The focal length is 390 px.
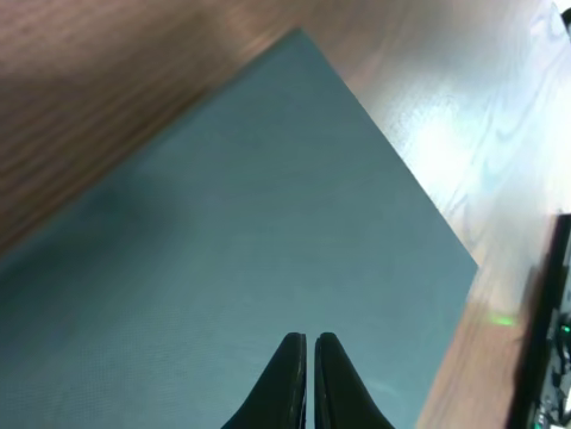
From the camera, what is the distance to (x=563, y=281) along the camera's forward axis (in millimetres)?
481

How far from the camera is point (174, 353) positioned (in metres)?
0.138

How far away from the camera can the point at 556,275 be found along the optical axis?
49.6 cm

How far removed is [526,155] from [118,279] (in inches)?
22.05

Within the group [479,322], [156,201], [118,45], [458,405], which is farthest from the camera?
[479,322]

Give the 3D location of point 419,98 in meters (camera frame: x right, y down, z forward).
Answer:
(0.137, -0.119, 0.387)

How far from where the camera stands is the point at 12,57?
0.197 meters

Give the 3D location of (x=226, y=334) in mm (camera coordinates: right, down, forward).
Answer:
(-22, 46, 150)

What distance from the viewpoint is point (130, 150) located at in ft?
0.729

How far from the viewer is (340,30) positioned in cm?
33.2

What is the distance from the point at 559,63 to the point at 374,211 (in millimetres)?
665

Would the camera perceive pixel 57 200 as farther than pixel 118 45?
No

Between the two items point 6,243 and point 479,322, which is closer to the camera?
point 6,243

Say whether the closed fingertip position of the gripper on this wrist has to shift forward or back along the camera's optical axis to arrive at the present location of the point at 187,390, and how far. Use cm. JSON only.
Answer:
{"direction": "forward", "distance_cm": 4.4}

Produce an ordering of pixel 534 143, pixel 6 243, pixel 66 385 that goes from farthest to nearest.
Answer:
pixel 534 143, pixel 6 243, pixel 66 385

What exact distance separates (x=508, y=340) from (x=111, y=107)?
1.529 feet

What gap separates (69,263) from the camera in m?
0.125

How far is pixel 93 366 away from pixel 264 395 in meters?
0.085

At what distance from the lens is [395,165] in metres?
0.219

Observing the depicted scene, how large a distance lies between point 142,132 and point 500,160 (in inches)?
16.97

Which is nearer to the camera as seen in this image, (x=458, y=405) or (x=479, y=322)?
(x=458, y=405)

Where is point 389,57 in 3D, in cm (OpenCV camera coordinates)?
(10.1, -15.1, 36.6)

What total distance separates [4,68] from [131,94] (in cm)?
5.8

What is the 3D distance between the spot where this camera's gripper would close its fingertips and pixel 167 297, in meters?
0.064

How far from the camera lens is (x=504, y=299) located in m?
0.440

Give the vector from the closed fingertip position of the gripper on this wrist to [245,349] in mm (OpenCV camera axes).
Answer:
(-20, 19, 58)

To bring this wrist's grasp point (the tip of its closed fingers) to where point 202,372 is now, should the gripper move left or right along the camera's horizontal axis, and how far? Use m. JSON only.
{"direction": "left", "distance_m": 0.035}
